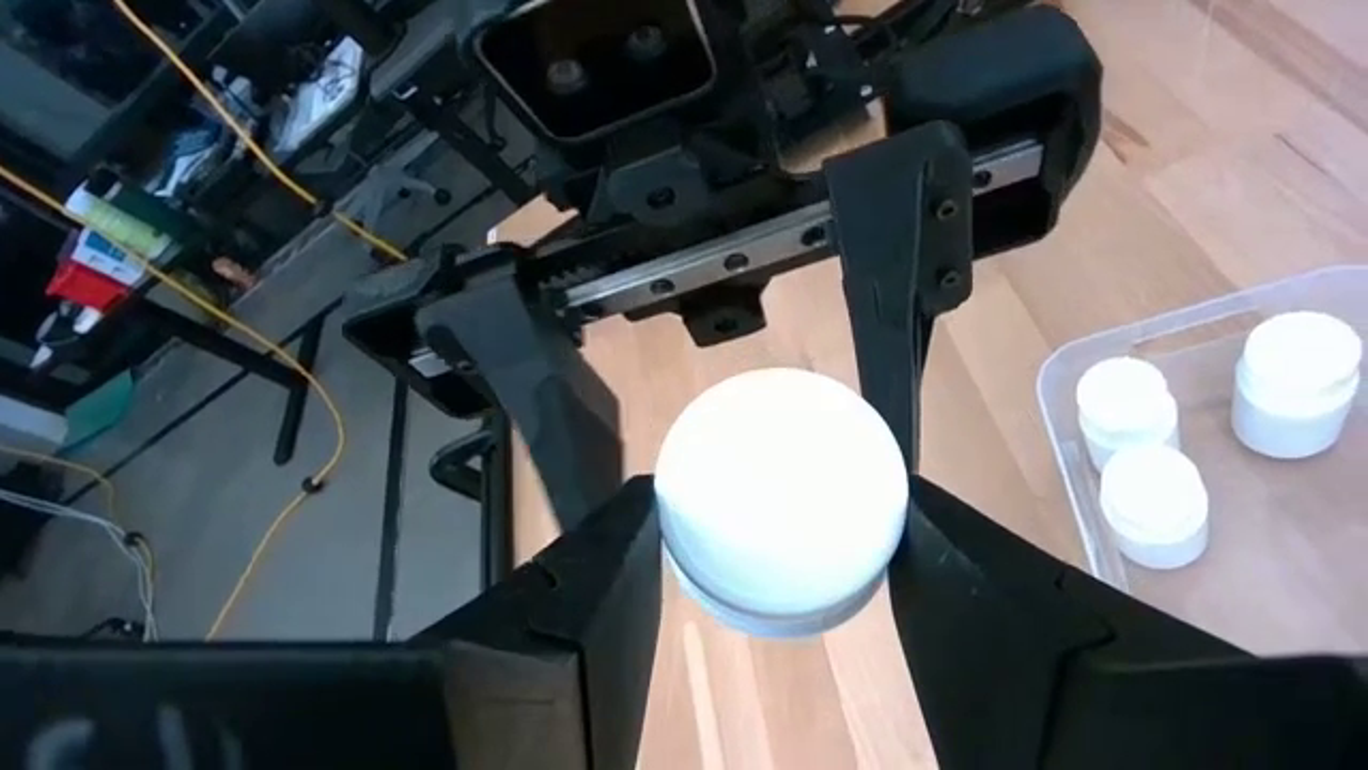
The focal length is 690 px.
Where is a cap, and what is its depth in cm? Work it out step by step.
Position in the image: (781, 482)
Edge pixels: (782, 368), (782, 636)
Span in pixels = 636 − 368 = 268 px
Actual span ≈ 3.4 cm
Depth = focal length × actual span / span in pixels = 690 × 3.4 / 268 = 8.8 cm
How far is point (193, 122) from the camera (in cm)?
227.9
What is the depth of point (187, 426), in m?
3.65
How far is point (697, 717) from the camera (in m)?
0.43
